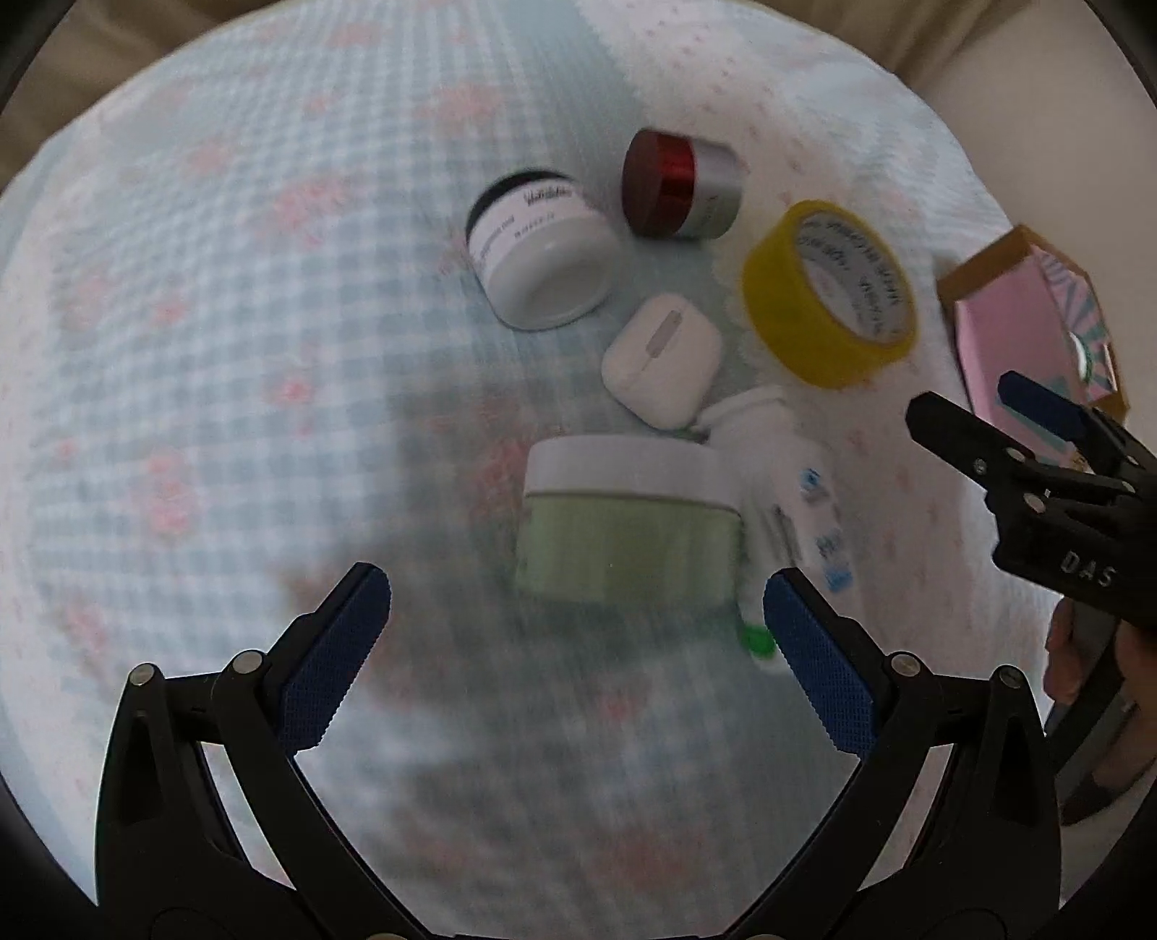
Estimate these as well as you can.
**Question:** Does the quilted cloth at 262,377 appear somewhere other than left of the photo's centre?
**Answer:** no

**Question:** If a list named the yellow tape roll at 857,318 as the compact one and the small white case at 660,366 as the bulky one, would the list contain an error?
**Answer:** yes

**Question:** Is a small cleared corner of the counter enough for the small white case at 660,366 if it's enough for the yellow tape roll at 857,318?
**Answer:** yes

